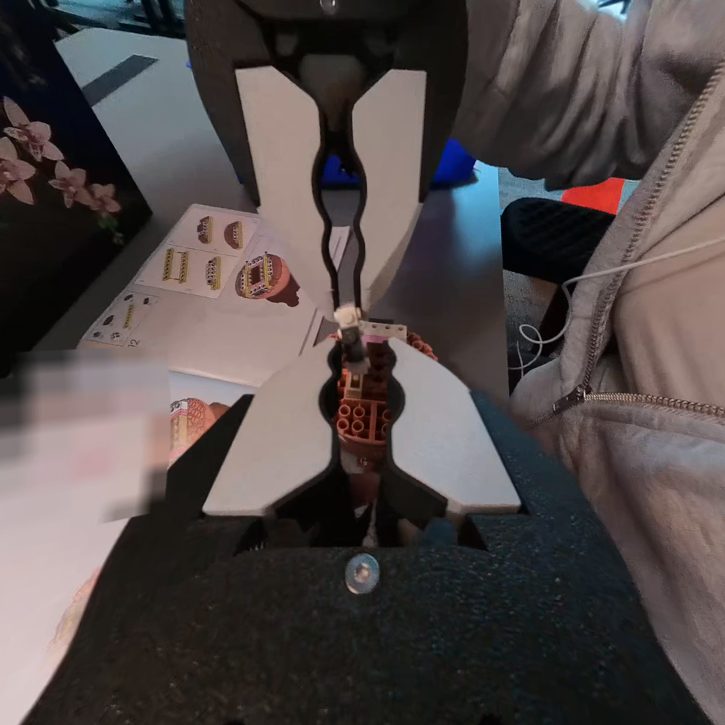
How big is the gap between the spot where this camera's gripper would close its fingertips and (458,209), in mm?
292

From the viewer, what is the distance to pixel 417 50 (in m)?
0.10

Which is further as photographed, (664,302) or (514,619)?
(664,302)

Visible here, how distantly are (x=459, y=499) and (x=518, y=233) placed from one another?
38.2 cm

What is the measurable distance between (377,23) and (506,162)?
203 mm

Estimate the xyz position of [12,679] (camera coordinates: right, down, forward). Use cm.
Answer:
(-16.8, 15.2, 14.6)

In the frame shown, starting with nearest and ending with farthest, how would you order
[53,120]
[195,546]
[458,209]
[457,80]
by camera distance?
[195,546], [457,80], [53,120], [458,209]

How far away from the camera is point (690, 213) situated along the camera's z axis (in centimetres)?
14.4

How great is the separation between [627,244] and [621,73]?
0.475 feet

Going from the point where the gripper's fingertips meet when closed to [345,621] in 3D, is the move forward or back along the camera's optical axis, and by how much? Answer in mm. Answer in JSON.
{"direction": "back", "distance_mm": 100}

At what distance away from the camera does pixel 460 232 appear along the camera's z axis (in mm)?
335

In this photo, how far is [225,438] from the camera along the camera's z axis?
8.0cm

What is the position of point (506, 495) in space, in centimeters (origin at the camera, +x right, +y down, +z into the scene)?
(3.1, 2.8, 6.5)

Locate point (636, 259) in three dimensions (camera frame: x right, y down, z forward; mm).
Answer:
(148, -55, 164)

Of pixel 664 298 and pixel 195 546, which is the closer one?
pixel 195 546

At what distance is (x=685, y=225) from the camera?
146mm

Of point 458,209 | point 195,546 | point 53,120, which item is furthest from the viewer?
point 458,209

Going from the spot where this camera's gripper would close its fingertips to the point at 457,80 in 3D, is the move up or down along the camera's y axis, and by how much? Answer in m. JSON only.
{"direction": "up", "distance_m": 0.090}

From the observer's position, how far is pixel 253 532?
0.199 ft

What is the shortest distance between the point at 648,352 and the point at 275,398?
0.589 feet

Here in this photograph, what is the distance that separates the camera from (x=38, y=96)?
0.20 m

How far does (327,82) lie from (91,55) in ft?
2.33

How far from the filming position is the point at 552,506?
0.06 m

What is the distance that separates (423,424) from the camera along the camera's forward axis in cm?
8.3

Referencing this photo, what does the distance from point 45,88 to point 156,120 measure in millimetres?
264

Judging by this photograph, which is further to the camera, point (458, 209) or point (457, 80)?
point (458, 209)

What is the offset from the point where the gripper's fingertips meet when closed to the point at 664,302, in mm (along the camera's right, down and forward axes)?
(147, -20, 4)
